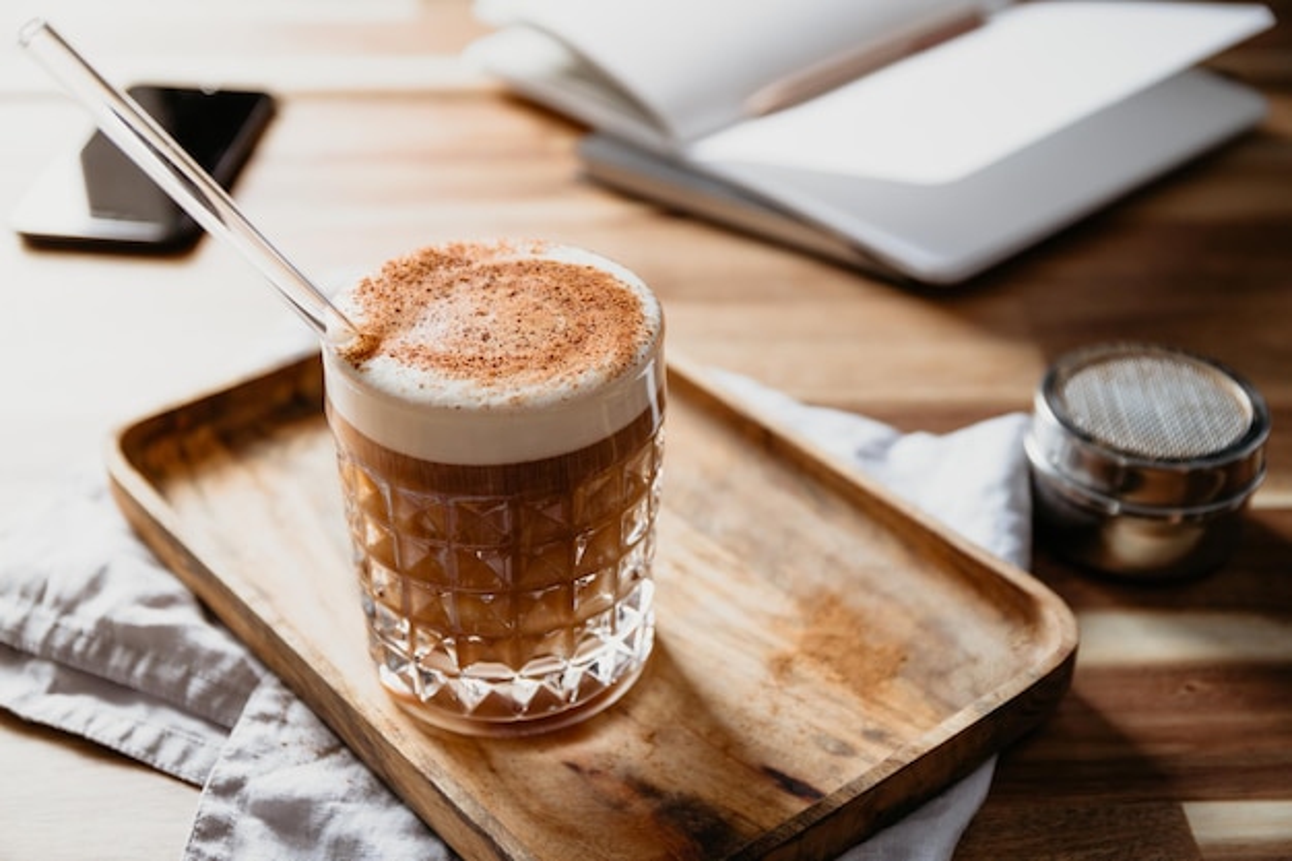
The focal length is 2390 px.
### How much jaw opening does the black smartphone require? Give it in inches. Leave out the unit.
2.5

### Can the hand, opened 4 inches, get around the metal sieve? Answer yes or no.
Yes

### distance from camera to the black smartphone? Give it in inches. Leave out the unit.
34.9

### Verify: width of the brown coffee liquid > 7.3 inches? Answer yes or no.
No

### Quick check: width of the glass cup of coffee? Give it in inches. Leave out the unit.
3.2

